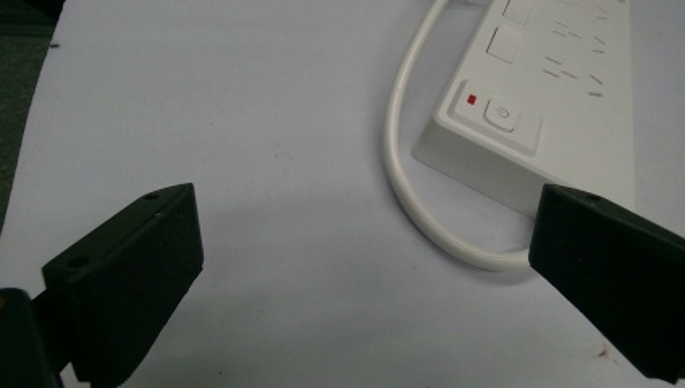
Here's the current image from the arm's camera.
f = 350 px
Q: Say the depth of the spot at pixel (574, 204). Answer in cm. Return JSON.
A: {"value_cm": 7.9}
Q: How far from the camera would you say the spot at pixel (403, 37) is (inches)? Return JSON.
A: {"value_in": 8.4}
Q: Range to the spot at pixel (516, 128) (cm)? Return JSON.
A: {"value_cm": 14.4}
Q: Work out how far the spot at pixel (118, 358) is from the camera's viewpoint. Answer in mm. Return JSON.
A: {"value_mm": 62}
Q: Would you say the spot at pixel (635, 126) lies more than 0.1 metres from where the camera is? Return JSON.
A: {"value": true}
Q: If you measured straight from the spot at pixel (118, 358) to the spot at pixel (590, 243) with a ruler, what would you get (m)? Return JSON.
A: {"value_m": 0.097}
